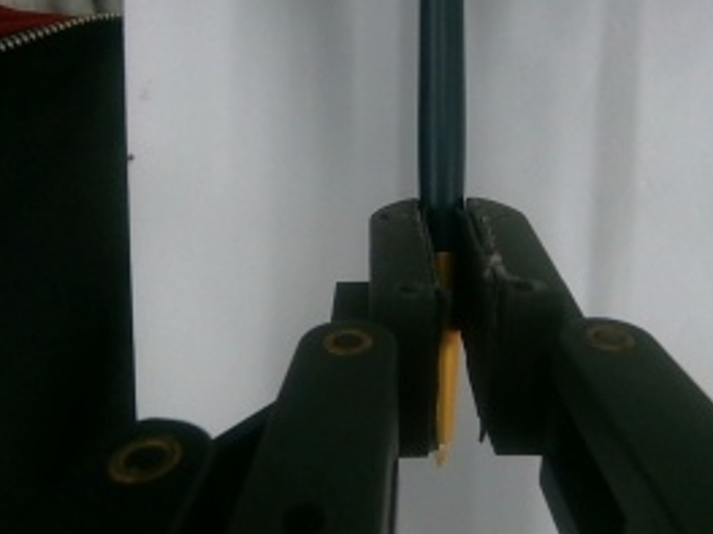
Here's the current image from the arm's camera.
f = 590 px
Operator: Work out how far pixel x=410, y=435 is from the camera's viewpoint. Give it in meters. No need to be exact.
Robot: I'd estimate 0.08 m.
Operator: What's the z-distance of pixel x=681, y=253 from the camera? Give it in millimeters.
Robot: About 140 mm from the camera.
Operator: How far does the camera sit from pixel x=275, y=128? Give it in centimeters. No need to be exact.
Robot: It's about 17 cm away.
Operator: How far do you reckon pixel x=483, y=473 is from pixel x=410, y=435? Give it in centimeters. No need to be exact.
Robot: Around 9 cm, point to point.
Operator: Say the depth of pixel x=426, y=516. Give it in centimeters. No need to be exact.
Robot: About 16 cm from the camera.
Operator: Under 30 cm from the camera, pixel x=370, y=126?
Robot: Yes.
